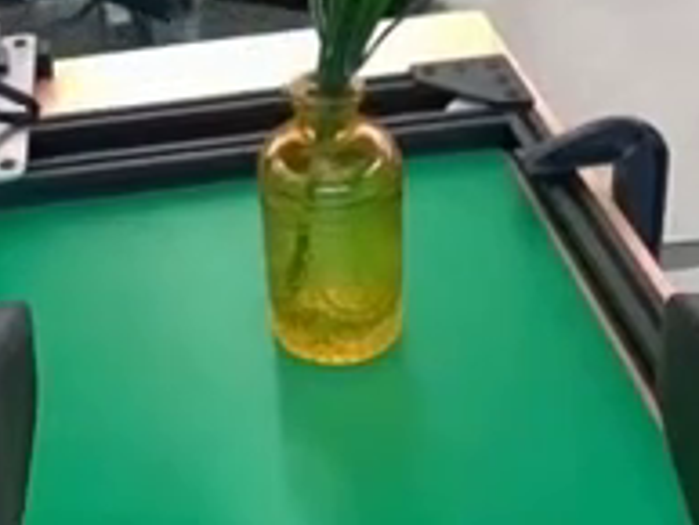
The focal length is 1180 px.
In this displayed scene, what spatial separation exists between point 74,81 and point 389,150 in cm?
33.3

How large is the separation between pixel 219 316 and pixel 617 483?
0.204 metres

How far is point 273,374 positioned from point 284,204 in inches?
3.27

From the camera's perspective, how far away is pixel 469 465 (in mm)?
498

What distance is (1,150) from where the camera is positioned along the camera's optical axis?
2.243 ft

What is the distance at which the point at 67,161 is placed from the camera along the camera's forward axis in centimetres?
68.5

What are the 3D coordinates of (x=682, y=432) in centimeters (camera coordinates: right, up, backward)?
(2.9, -1.5, -10.9)

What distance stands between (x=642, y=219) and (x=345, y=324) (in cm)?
20.9

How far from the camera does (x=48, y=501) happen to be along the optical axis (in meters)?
0.484

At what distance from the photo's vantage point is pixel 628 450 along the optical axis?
50.2 cm

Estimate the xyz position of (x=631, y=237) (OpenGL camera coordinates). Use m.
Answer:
(0.138, 0.014, -0.606)

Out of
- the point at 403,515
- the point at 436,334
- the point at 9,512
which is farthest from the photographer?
the point at 436,334

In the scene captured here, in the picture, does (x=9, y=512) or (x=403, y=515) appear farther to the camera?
(x=403, y=515)

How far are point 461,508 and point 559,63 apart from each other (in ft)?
7.402

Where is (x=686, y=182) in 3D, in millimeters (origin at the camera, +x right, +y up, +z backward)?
(598, 147, -2197)

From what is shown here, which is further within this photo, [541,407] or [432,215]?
[432,215]

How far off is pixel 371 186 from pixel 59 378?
0.173 metres

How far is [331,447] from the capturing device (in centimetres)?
50.7

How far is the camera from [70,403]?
0.534 metres

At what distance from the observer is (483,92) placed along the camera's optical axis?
0.724m

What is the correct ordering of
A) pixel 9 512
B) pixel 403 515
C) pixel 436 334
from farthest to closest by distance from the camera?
pixel 436 334 > pixel 403 515 > pixel 9 512

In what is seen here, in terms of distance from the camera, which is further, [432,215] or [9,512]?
[432,215]

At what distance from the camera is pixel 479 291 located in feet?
1.941
